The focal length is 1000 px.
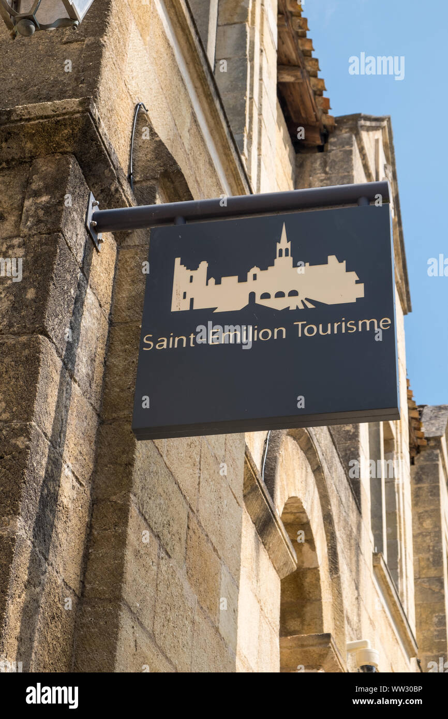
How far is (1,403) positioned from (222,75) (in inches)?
202

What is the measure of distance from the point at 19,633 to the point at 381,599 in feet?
26.6

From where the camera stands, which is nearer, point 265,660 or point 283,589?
point 265,660

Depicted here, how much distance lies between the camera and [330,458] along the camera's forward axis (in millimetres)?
8383

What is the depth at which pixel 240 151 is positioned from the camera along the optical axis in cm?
732

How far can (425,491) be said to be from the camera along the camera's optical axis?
1595cm

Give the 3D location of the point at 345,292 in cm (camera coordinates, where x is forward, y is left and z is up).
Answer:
(320, -39, 21)

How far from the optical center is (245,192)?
234 inches

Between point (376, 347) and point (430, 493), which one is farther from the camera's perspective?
point (430, 493)

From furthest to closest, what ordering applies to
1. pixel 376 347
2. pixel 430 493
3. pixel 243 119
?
1. pixel 430 493
2. pixel 243 119
3. pixel 376 347

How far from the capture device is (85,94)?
3.66m

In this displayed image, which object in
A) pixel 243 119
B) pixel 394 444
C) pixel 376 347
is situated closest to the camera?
pixel 376 347

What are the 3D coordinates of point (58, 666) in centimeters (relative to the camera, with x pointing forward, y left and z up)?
(297, 49, -91)

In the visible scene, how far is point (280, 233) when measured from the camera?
11.3 feet

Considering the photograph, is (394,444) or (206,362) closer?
(206,362)

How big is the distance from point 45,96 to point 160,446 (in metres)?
1.37

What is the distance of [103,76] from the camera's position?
3.74m

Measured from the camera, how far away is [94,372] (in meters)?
3.53

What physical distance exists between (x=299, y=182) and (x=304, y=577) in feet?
16.6

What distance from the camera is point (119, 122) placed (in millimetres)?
3895

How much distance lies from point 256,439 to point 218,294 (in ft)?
10.6

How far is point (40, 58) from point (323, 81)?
296 inches

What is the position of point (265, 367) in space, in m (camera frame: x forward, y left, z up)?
(3.12, -0.13, -0.02)
